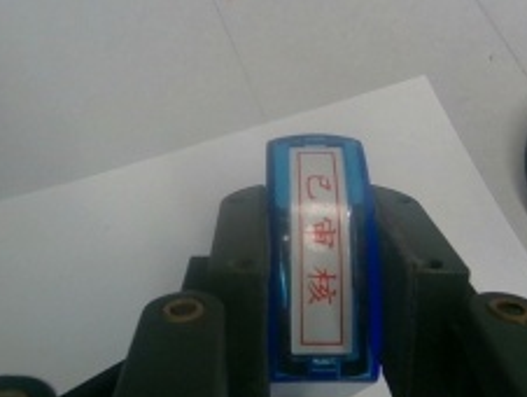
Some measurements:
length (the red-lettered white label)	36 mm
